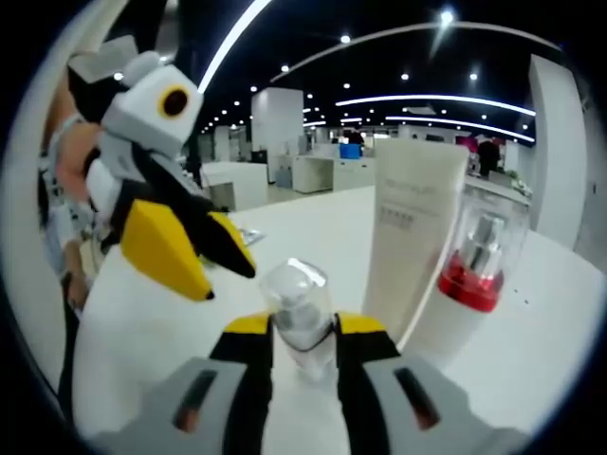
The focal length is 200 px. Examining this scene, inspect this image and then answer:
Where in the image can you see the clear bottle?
(299, 308)

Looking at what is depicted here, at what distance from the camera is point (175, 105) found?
0.107 m

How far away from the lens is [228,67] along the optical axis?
282.2cm

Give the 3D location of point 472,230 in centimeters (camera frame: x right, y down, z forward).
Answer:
(7.5, 0.2, 6.6)

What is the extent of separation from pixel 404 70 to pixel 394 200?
14.738 feet

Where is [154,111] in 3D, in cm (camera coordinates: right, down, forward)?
(-10.8, -8.2, 9.3)

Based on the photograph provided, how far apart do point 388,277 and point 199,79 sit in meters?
4.553

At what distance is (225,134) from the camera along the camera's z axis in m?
4.927

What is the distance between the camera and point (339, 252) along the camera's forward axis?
0.360 m

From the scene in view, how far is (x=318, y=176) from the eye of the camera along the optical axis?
3843 millimetres

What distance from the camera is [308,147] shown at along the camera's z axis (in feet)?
12.919

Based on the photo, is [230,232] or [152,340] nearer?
[230,232]

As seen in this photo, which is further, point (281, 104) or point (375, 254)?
point (281, 104)

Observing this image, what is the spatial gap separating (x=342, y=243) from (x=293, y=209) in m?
0.255

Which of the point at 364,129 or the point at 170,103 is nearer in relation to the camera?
the point at 170,103

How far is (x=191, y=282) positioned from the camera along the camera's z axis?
0.211 ft

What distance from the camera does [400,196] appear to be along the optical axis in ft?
0.336

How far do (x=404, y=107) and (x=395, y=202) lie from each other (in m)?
6.565
